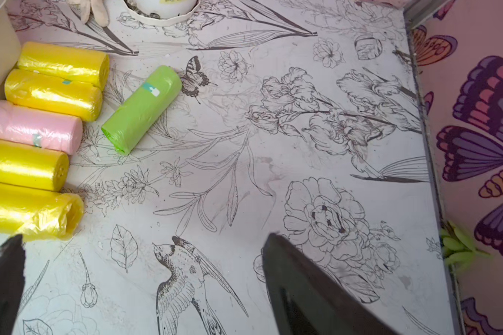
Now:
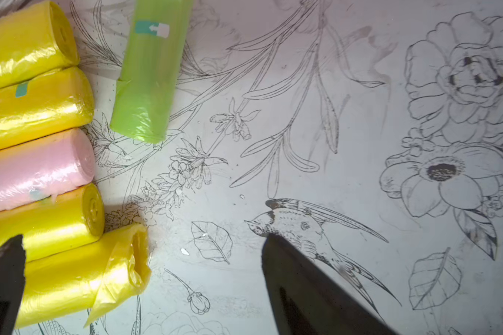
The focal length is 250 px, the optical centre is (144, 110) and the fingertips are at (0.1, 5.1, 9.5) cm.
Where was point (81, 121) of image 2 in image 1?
[86, 116]
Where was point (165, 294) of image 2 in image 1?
[68, 273]
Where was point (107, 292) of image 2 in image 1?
[35, 221]
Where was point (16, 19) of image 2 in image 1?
[84, 51]
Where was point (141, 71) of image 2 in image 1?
[133, 105]
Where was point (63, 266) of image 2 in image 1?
[19, 195]
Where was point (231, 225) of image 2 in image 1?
[142, 241]
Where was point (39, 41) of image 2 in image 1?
[91, 66]
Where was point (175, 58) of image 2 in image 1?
[155, 111]
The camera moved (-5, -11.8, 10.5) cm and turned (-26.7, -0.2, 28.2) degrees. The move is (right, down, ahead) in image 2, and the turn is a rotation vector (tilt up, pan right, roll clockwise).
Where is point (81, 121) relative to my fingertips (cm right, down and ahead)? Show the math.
Match in image 1: (86, 116)
Lens distortion: small
Corrected for the turn = (86, 116) rotated by (26.7, 0.2, -28.2) degrees = (63, 27)
Parallax in y = 27 − 121 = -94 px
Pixels from centre = 27 − 110 = -83 px
Depth = (focal length × move down − pixels from centre × move ahead) / parallax = (250 × (-11.8) − (-83) × 10.5) / (-94) = (-2950 − (-871.5)) / (-94) = -2078.5 / (-94) = 22.1 cm
Right of the camera = (x − centre x) × depth / focal length = (81 − 144) × 22.1 / 250 = -5.6 cm
Down from the camera = (y − centre y) × depth / focal length = (121 − 110) × 22.1 / 250 = 1.0 cm
From the fingertips = (right, down, depth) − fingertips = (-5.6, 1.0, 22.1) − (0.1, 5.1, 9.5) = (-5.7, -4.1, 12.6) cm
Is that point where the fingertips would close? no
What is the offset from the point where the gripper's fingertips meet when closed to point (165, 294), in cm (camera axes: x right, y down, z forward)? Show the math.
Match in image 1: (68, 273)
Lens distortion: small
Corrected for the turn = (68, 273) rotated by (26.7, 0.2, -28.2) degrees = (128, 154)
Parallax in y = 154 − 294 = -140 px
Pixels from centre = 154 − 110 = 44 px
Depth = (focal length × move down − pixels from centre × move ahead) / parallax = (250 × (-11.8) − 44 × 10.5) / (-140) = (-2950 − 462) / (-140) = -3412 / (-140) = 24.4 cm
Right of the camera ≈ 2.1 cm
Down from the camera ≈ 16.8 cm
From the fingertips = (right, down, depth) − fingertips = (2.1, 16.8, 24.4) − (0.1, 5.1, 9.5) = (2.0, 11.7, 14.9) cm
Is that point where the fingertips would close? no
